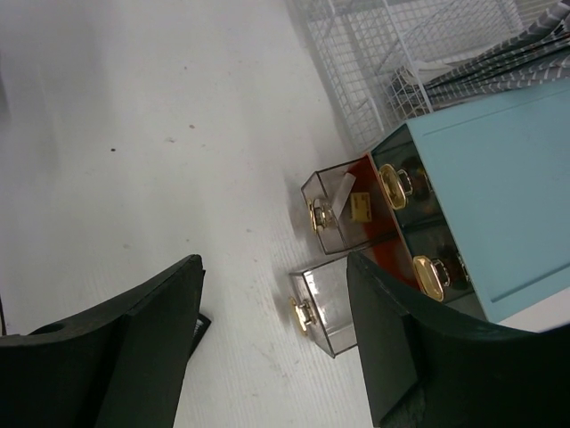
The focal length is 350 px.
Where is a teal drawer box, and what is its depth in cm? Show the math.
Location: (493, 153)
Edge pixels: (466, 103), (525, 308)
Apparent size = √((525 - 466)² + (308 - 103)²) = 213 px
Physical size ≈ 16.2 cm
Distance from the camera = focal length × physical size / apparent size = 350 × 16.2 / 213 = 26.6 cm
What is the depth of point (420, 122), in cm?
26.6
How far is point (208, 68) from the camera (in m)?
0.399
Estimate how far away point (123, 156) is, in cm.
36.5
